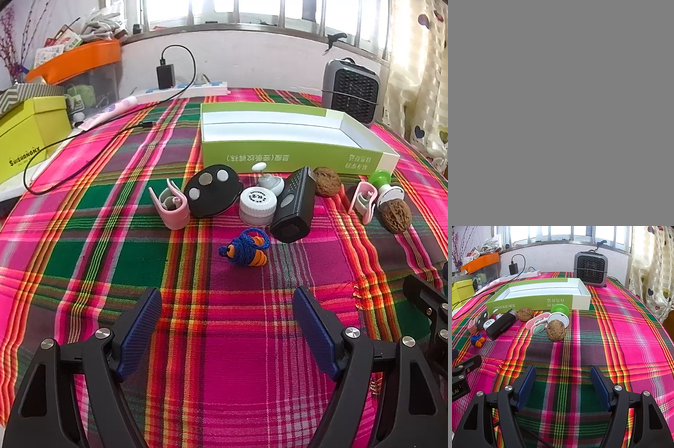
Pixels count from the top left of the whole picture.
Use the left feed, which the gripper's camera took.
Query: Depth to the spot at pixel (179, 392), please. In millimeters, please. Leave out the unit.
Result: 80
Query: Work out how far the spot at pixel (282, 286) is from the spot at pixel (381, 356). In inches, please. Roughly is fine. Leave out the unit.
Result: 3
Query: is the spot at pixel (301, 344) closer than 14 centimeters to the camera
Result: Yep.
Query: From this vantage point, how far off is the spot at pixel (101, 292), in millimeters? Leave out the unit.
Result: 119
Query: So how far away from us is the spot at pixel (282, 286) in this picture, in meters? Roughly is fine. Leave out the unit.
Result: 0.12
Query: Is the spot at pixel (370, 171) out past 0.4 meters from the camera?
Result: Nope.
